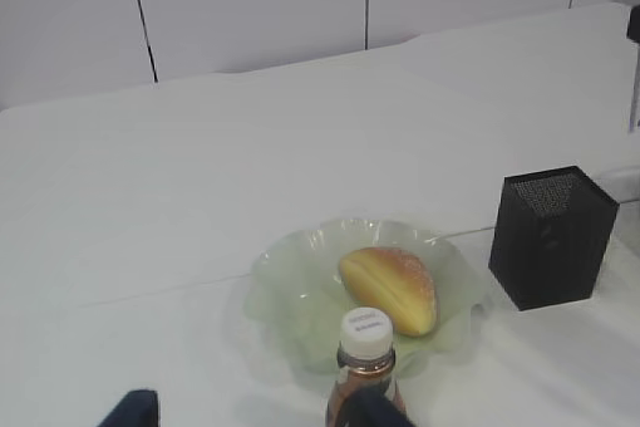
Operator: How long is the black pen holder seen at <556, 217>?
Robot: ~13.2 cm
